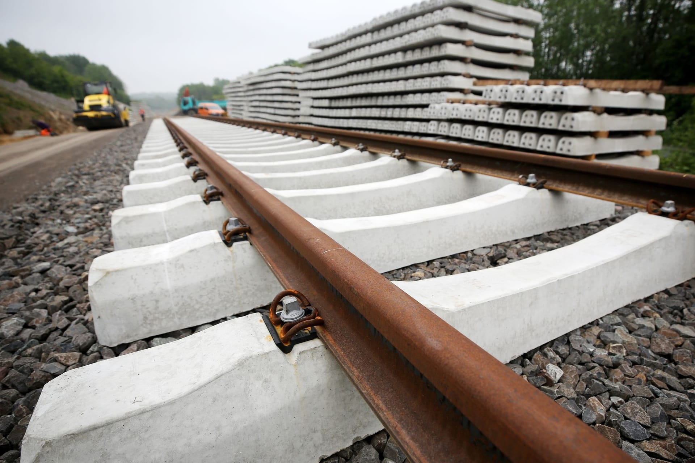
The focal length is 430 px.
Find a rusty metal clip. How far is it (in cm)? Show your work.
Pixel: (292, 320)
Edges: (286, 352), (295, 289)
Span in the image = √((295 - 286)² + (352 - 289)²) = 64 px
Physical span ≈ 13.0 cm
Depth = focal length × physical span / span in the image = 430 × 13.0 / 64 = 87.3 cm
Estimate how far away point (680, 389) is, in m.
0.912
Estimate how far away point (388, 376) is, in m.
0.858
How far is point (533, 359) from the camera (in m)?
0.935
